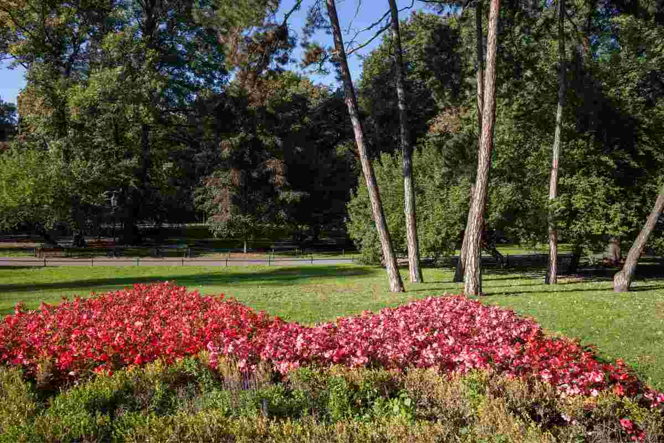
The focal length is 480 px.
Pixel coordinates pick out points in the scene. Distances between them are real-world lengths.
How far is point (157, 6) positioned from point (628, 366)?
3977cm

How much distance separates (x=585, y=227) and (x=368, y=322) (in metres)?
13.1

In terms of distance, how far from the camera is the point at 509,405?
4531mm

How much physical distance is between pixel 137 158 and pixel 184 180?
25.3 feet

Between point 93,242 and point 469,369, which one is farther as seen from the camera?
point 93,242

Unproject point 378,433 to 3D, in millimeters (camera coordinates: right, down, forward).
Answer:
(387, 1756, 4000)

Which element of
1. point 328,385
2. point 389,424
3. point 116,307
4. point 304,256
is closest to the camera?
point 389,424

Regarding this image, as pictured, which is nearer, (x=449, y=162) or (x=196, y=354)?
(x=196, y=354)

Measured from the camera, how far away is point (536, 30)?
18000 millimetres

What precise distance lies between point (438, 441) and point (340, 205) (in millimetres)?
35723

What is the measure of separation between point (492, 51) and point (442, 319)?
25.2ft

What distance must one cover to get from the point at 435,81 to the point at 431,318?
2232 cm

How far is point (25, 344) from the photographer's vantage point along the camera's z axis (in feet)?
21.0

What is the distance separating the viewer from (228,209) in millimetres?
34219

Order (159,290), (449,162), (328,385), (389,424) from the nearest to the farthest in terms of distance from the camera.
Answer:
(389,424), (328,385), (159,290), (449,162)

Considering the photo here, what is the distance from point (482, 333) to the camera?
6.97m

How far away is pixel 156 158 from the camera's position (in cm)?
3891

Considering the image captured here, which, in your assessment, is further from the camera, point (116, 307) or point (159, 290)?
point (159, 290)

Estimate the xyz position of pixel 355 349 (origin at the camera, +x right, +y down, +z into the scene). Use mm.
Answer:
(286, 1551, 5879)

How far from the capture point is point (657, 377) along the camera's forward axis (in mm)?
6836

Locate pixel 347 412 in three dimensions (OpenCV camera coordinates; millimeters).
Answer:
(145, 1750, 4438)

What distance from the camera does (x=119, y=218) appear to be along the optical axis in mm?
36688

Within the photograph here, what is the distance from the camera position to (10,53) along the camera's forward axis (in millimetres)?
33438
